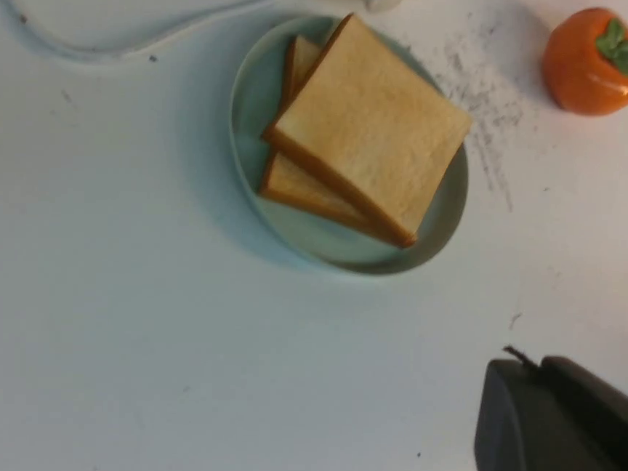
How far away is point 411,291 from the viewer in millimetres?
451

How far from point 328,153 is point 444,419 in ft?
0.620

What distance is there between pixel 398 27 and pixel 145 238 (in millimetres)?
276

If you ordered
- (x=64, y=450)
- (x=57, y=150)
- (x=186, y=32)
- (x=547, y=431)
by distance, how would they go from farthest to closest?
(x=186, y=32), (x=57, y=150), (x=64, y=450), (x=547, y=431)

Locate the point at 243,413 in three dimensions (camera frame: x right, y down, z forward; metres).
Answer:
(-0.039, 0.100, 0.367)

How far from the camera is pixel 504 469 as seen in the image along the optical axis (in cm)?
10.4

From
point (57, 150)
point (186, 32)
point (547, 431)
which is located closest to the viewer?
point (547, 431)

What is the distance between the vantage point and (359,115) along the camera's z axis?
1.396 feet

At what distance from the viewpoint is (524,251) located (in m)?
0.517

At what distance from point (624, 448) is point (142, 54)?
369 mm

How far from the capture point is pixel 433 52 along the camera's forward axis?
1.743ft

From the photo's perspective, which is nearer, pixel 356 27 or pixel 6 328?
pixel 6 328

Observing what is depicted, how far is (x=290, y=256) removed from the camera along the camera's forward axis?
0.411 metres

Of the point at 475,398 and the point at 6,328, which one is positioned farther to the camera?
the point at 475,398

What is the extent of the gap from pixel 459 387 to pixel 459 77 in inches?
9.73

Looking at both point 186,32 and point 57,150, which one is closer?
point 57,150

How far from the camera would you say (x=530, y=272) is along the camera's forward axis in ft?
1.684

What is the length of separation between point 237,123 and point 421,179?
12.5 centimetres

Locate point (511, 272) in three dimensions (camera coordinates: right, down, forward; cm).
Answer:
(14.8, 2.8, 50.3)

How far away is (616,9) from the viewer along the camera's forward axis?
2.235 ft

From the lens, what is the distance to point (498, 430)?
10.7cm

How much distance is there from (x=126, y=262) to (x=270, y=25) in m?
0.201

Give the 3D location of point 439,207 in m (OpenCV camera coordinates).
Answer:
(0.088, -0.020, 0.470)
